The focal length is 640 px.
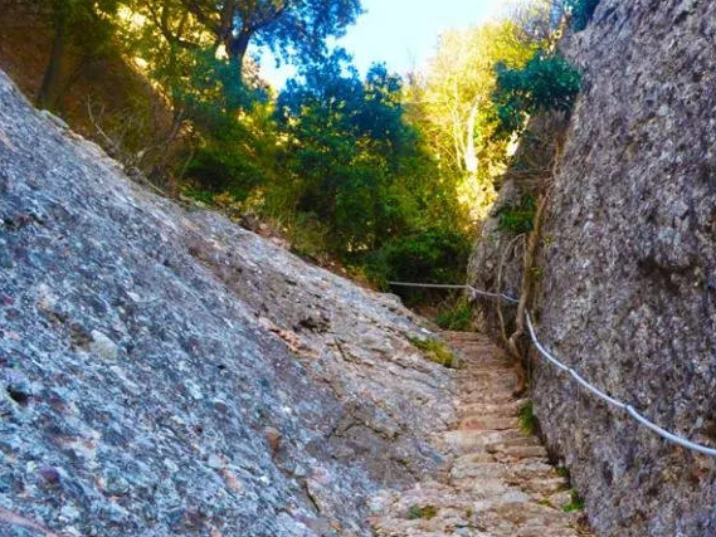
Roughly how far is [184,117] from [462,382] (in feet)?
22.9

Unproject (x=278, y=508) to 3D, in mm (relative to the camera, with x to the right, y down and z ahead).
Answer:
(-428, 1307, 3490)

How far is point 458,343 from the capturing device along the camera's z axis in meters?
9.91

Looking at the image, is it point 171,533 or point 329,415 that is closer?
point 171,533

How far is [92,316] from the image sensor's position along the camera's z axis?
3689 millimetres

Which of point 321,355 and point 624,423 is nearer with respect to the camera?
point 624,423

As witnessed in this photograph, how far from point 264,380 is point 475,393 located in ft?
10.5

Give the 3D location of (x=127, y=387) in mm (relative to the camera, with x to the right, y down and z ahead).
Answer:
(-1175, 612, 3318)

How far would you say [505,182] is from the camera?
11.3 m

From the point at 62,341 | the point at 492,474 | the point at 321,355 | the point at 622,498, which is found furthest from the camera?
the point at 321,355

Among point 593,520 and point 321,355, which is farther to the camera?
point 321,355

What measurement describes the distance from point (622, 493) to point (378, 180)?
32.4 ft

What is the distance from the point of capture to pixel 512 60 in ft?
56.3

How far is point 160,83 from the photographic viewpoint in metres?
11.7

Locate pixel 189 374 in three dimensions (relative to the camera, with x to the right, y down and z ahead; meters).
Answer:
(-1.05, 0.66, 4.04)

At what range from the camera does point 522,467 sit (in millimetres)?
5323

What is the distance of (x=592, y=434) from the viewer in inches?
185

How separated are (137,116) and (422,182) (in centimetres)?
700

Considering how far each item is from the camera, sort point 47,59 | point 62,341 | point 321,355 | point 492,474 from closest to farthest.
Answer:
point 62,341 → point 492,474 → point 321,355 → point 47,59

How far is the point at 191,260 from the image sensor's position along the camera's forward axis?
6.13 metres

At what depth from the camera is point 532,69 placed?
322 inches

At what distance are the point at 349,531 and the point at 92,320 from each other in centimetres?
199

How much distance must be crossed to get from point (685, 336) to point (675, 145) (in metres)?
1.48
